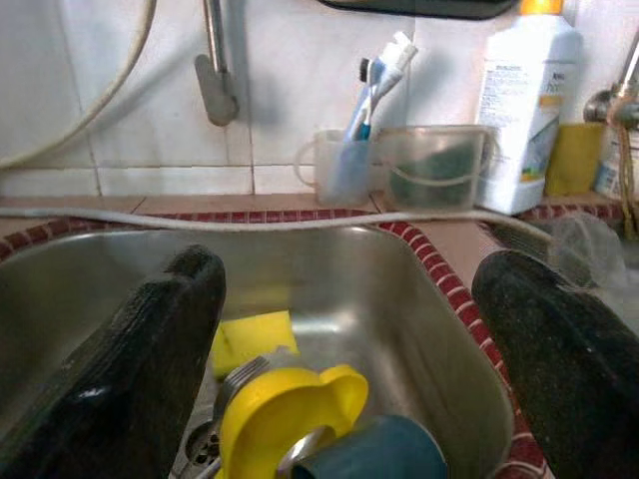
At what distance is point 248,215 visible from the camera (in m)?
0.453

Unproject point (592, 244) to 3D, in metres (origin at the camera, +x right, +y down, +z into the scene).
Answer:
(0.313, 0.005, 0.453)

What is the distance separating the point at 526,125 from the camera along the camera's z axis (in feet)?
1.355

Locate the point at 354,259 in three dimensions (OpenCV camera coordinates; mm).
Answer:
(40, 22, 453)

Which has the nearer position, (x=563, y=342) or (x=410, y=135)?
(x=563, y=342)

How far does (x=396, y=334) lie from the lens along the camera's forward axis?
16.46 inches

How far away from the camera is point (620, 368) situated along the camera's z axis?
0.059 m

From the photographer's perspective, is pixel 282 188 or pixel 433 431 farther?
pixel 282 188

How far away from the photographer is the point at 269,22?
43.7cm

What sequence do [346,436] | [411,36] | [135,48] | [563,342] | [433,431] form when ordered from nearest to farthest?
[563,342] < [346,436] < [433,431] < [135,48] < [411,36]

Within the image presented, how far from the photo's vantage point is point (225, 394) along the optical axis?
34.3cm

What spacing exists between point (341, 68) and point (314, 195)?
15.3 cm

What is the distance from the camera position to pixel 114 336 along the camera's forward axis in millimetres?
64

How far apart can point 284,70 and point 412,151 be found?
0.180 m

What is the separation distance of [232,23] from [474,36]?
0.916 feet

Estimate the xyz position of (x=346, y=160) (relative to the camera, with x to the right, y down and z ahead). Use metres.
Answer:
(0.031, -0.089, 0.445)

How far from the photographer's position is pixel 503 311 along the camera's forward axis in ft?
0.293

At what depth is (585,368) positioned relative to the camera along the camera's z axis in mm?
64

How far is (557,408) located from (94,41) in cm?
51.7

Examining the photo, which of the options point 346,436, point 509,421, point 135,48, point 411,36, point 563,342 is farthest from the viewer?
point 411,36

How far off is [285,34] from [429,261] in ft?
0.972

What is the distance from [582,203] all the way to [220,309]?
0.539 m
